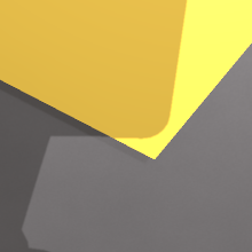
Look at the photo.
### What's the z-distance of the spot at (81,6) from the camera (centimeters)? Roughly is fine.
It's roughly 10 centimeters from the lens.

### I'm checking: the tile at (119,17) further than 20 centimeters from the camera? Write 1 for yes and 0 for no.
0

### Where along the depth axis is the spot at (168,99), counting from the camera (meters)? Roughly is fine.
It's 0.12 meters away.

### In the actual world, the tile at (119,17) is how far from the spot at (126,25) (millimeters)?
Roughly 3 millimeters in a straight line.

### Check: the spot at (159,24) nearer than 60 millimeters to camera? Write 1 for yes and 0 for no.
0

